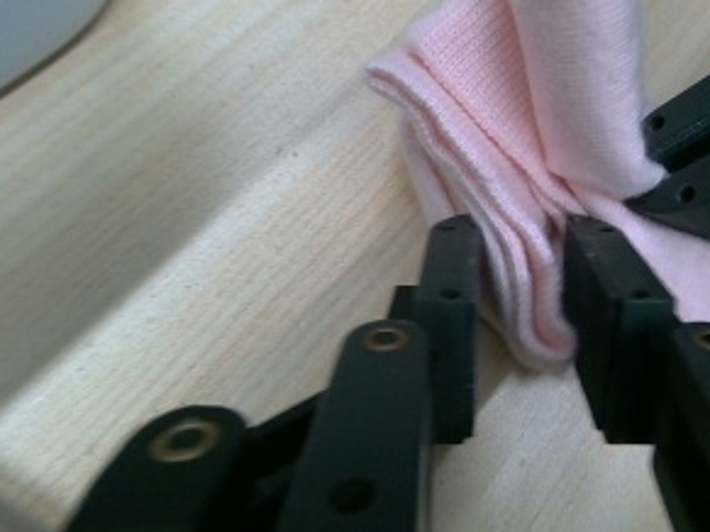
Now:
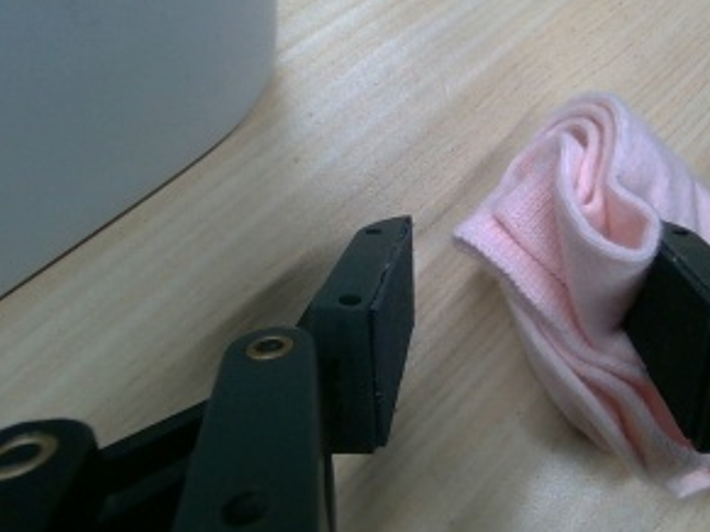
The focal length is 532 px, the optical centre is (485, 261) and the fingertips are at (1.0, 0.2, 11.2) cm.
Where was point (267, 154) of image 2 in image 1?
[126, 60]
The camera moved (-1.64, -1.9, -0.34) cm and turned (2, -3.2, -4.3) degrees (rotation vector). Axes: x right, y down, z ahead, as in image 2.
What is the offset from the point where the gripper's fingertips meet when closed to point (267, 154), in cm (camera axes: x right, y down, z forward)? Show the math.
In image 1: (126, 60)
Lens distortion: small
With the camera's turn undone = (126, 60) rotated by (-2, 3.2, 4.3) degrees = (186, 63)
Disparity in y = 63 - 154 = -91 px
Pixels from centre = 63 - 261 = -198 px
Depth = (focal length * move down - pixels from centre * move ahead) / disparity = (532 * (-1.9) - (-198) * (-0.34)) / (-91) = (-1010.8 - 67.32) / (-91) = -1078.12 / (-91) = 11.8 cm
Right of the camera = (x - centre x) * depth / focal length = (267 - 485) * 11.8 / 532 = -4.8 cm
Down from the camera = (y - centre y) * depth / focal length = (154 - 261) * 11.8 / 532 = -2.4 cm
From the fingertips = (right, down, depth) - fingertips = (-4.8, -2.4, 11.8) - (1.0, 0.2, 11.2) = (-5.8, -2.6, 0.6) cm
Is that point where the fingertips would close? no
